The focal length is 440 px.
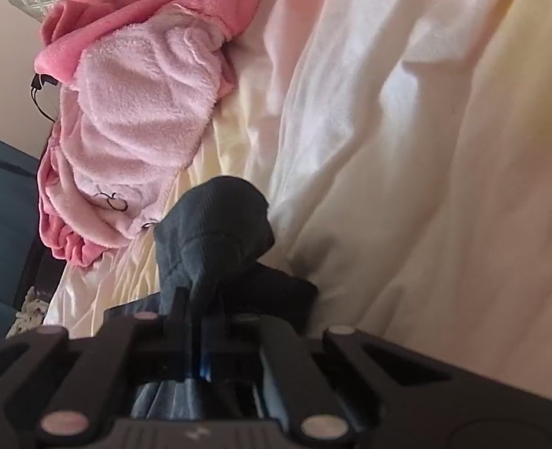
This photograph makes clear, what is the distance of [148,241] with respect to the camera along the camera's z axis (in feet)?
1.72

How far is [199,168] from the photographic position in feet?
1.44

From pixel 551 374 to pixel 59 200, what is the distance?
2.064 feet

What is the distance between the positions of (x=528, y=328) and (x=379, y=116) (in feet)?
0.44

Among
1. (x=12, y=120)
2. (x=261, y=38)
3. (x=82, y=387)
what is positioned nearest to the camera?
(x=82, y=387)

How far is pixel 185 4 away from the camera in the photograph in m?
0.37

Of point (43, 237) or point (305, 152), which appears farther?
point (43, 237)

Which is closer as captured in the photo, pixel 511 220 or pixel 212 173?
pixel 511 220

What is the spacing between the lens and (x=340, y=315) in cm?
20.2

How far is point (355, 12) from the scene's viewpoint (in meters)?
0.27

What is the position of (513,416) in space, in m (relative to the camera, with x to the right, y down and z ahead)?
(0.040, 0.031, 0.059)

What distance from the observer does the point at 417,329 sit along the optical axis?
6.78 inches

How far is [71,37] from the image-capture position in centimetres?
41.3

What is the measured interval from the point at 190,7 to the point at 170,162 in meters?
0.16

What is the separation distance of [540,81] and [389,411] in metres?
0.16

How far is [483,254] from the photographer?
0.16m

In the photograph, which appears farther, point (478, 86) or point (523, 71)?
point (478, 86)

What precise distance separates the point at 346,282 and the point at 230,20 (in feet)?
0.91

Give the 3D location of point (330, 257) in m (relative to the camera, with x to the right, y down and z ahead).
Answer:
(0.028, 0.016, 0.220)

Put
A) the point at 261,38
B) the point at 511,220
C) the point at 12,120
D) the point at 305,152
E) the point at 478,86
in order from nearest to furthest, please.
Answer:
the point at 511,220
the point at 478,86
the point at 305,152
the point at 261,38
the point at 12,120

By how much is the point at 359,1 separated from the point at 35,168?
196.8 cm

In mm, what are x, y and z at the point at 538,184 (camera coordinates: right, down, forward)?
(103, -13, 148)

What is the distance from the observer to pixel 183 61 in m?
0.38
